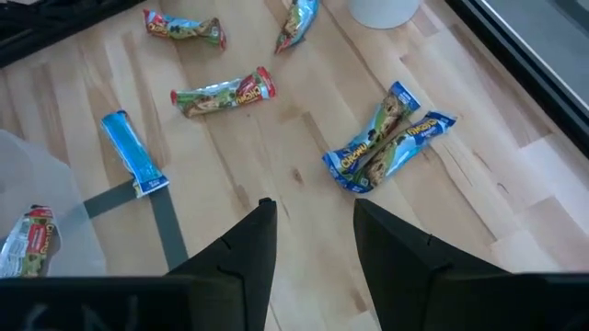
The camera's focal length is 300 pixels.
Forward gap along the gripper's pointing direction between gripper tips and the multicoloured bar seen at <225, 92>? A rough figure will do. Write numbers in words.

Twenty-eight centimetres.

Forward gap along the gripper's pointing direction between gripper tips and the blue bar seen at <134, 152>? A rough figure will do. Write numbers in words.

Twenty-four centimetres.

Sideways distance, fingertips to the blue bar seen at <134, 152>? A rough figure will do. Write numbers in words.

Twenty centimetres left.

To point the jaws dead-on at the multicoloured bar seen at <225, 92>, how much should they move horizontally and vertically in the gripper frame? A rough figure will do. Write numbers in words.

Nine centimetres left and one centimetre up.

